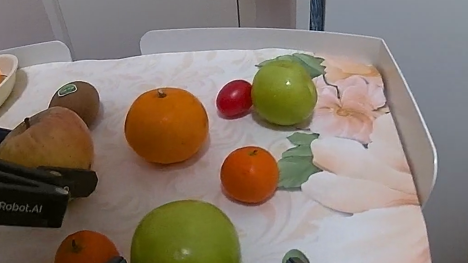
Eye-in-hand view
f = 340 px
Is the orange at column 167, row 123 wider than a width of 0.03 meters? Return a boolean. true
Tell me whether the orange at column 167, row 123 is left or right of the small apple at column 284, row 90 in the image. left
